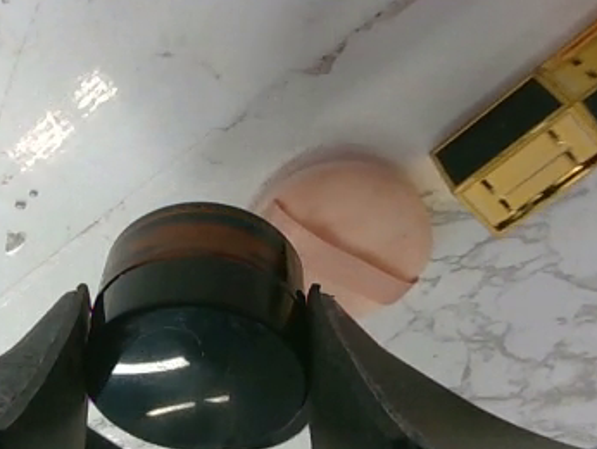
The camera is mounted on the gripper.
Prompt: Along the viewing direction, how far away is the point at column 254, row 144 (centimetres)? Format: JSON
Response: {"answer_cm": 19.8}

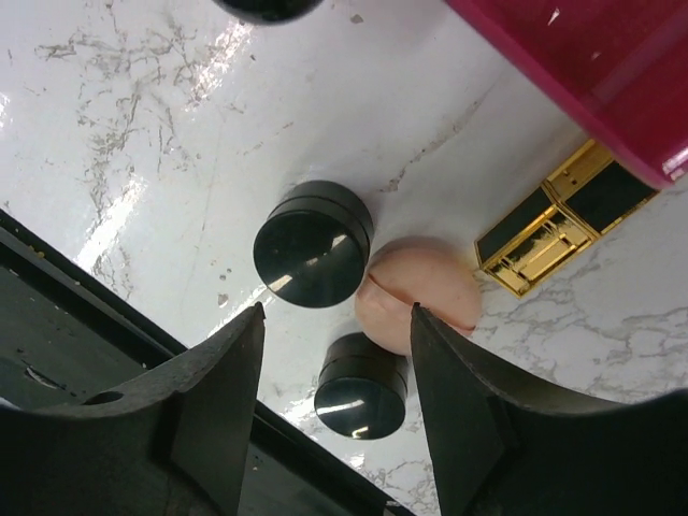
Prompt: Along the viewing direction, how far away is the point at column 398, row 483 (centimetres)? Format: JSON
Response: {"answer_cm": 28.0}

